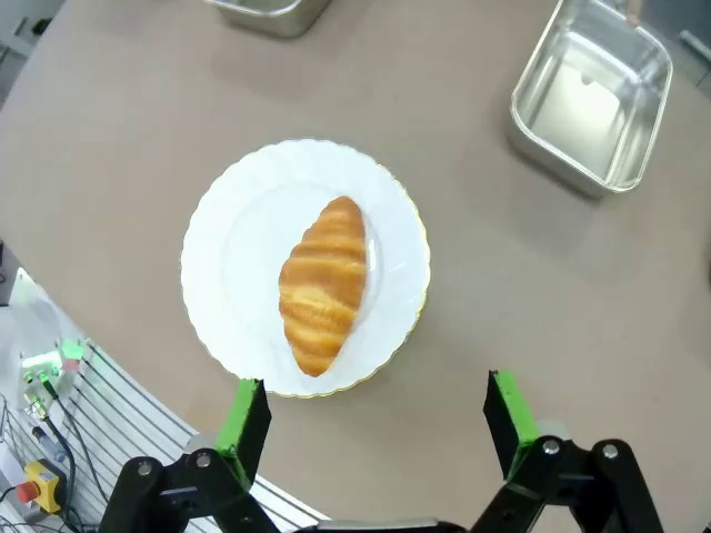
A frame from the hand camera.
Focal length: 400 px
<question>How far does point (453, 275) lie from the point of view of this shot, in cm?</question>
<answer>33.4</answer>
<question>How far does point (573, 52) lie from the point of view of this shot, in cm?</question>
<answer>31.9</answer>
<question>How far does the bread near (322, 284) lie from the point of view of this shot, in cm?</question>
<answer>29.9</answer>
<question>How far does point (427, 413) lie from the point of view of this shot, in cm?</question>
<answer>33.3</answer>
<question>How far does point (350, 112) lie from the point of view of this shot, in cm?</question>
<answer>35.0</answer>
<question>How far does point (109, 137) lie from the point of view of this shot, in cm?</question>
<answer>38.9</answer>
